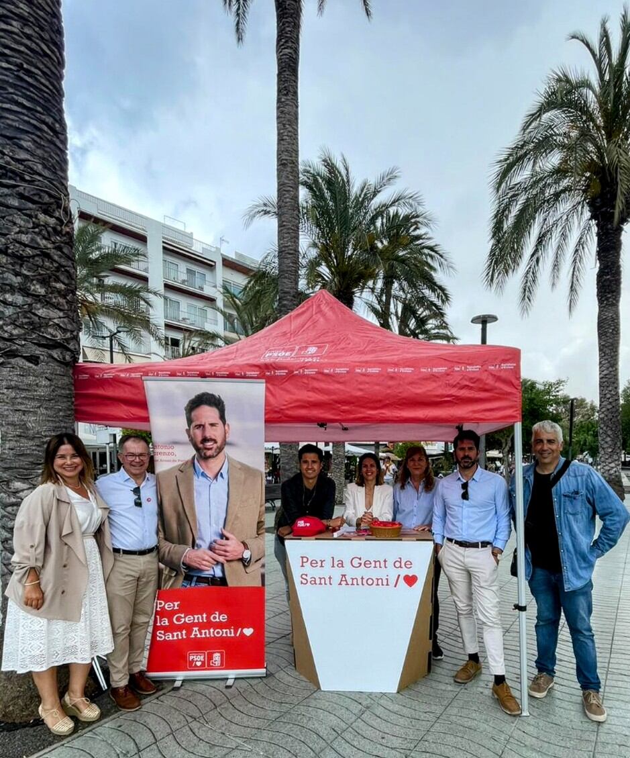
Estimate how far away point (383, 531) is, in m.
3.871
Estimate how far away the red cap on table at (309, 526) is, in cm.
400.4
